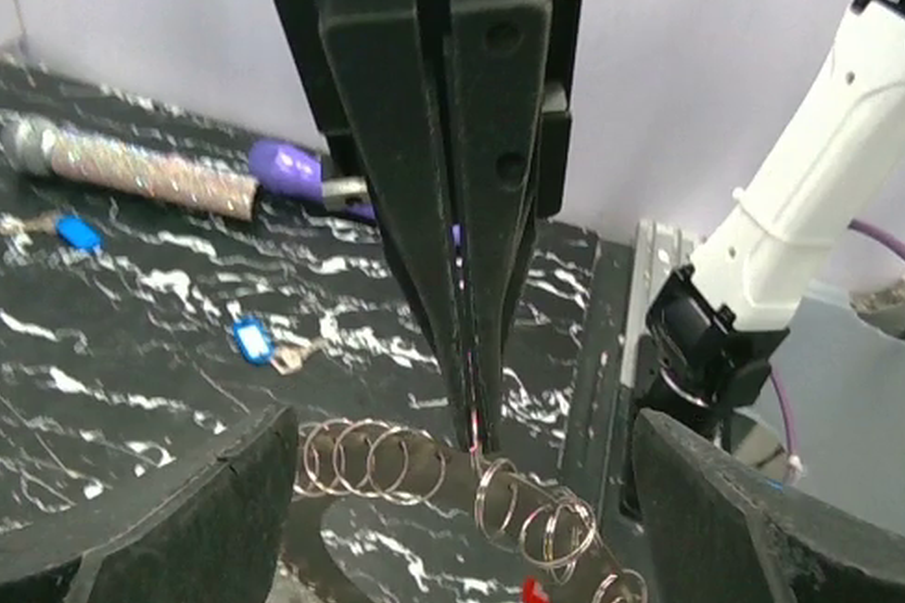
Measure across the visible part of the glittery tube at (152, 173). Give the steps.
Actual size ≈ 18.7 cm
Edge pixels: (47, 147), (252, 199)
Size in pixels = √((252 - 47)² + (199 - 147)²) = 211 px
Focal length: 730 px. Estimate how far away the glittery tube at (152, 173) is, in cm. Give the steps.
Distance = focal length · actual size / size in pixels = 730 · 18.7 / 211 = 64.7 cm
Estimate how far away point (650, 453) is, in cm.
13.3
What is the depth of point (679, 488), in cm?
11.5
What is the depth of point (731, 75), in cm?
67.7
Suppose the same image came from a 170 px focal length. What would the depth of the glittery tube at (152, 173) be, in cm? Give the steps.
Distance = focal length · actual size / size in pixels = 170 · 18.7 / 211 = 15.1 cm
